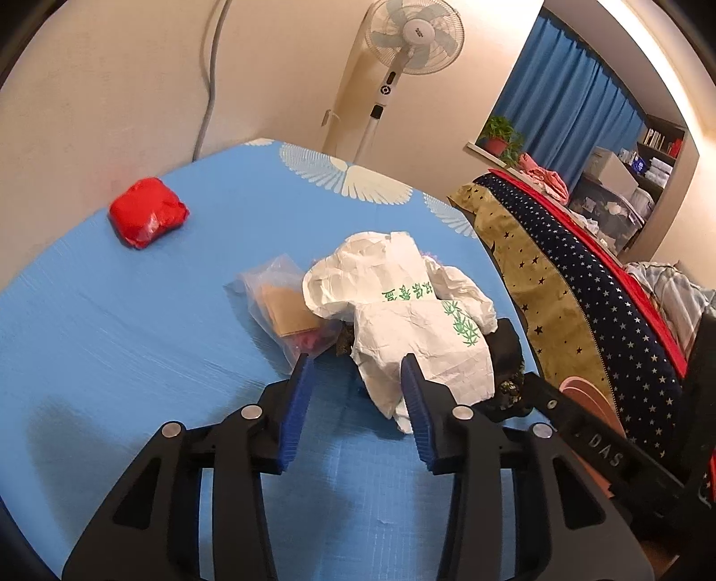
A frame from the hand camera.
Find a crumpled white paper bag and give the pixel. Format: JSON
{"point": [415, 322]}
